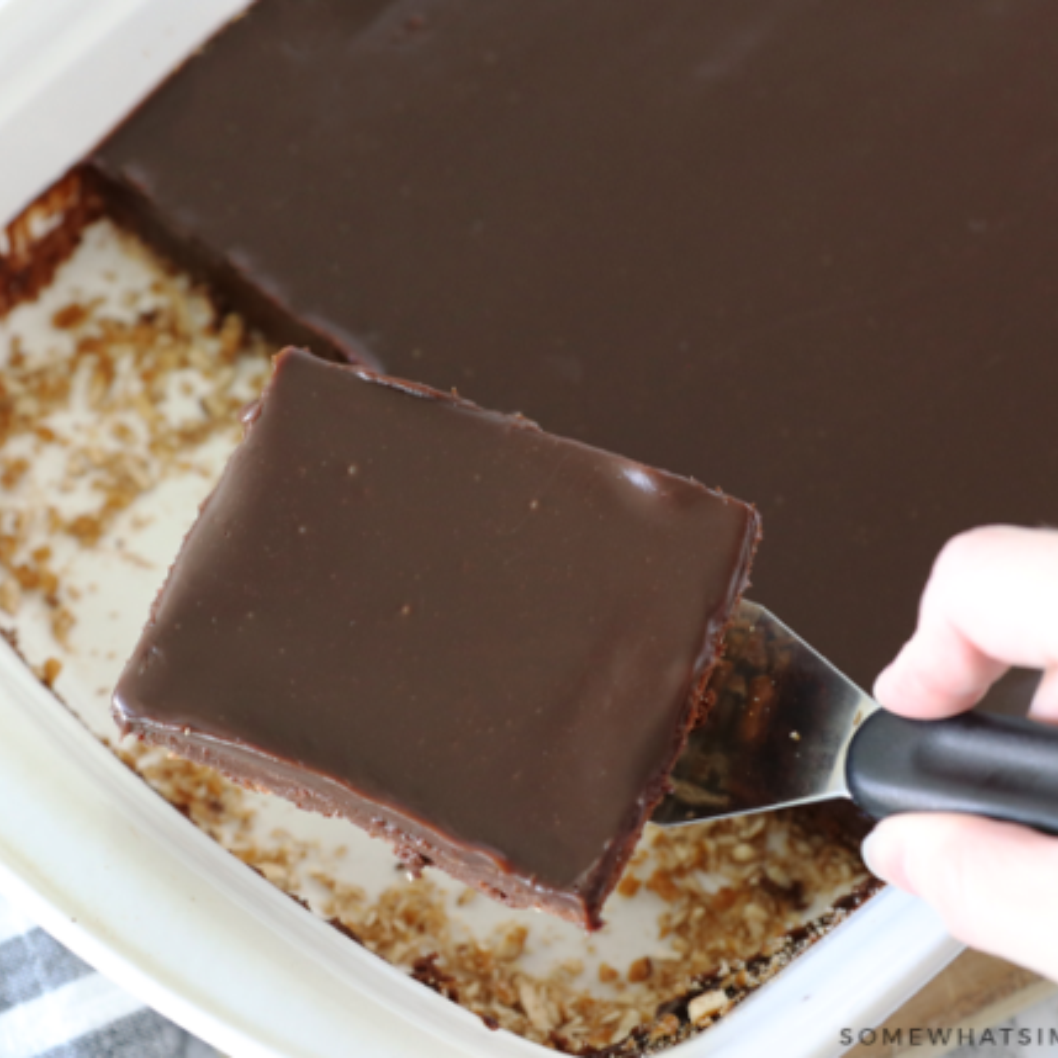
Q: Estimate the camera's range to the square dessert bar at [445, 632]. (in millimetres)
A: 283 mm
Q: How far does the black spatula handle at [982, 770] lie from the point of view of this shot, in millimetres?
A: 255 mm
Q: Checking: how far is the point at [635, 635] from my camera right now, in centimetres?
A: 28.2 cm
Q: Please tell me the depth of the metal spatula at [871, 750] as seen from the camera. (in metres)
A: 0.286 m
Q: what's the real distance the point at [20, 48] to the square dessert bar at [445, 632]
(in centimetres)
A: 15.7 cm
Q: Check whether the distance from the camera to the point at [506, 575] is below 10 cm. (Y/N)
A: N
